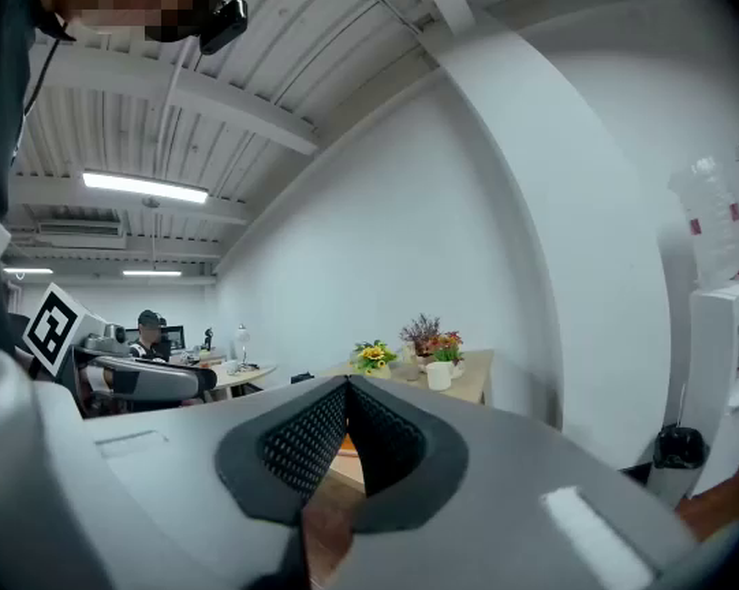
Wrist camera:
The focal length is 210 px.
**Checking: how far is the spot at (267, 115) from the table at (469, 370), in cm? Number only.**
229.5

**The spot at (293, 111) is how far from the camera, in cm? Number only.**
146.6

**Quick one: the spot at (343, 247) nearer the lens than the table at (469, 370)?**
No

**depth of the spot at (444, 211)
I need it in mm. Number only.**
1224

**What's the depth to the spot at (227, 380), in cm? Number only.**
123.5

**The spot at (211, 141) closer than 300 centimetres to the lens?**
Yes

